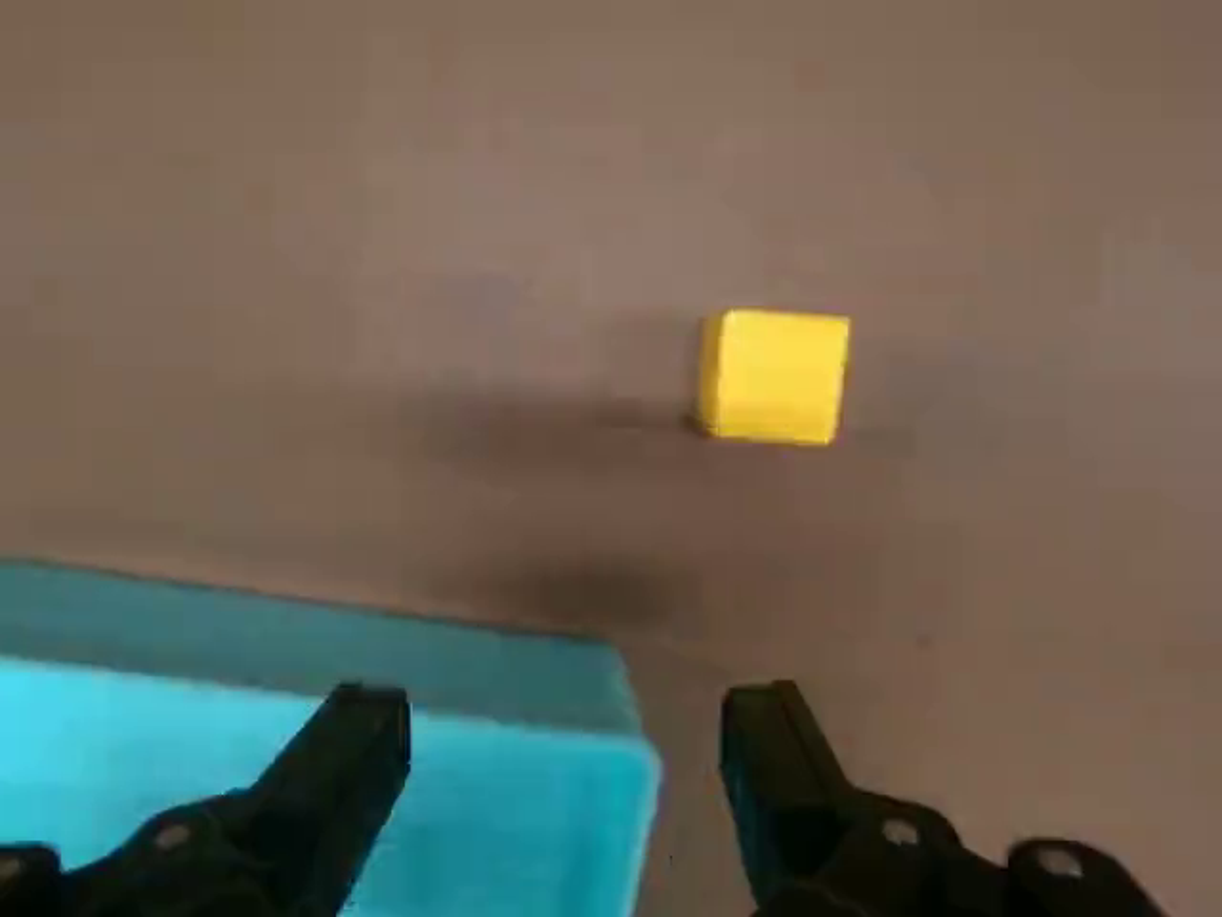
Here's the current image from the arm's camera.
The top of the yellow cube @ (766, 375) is 5 centimetres above the table.
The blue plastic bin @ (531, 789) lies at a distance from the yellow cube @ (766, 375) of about 23 centimetres.
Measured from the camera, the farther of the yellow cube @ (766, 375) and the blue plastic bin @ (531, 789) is the blue plastic bin.
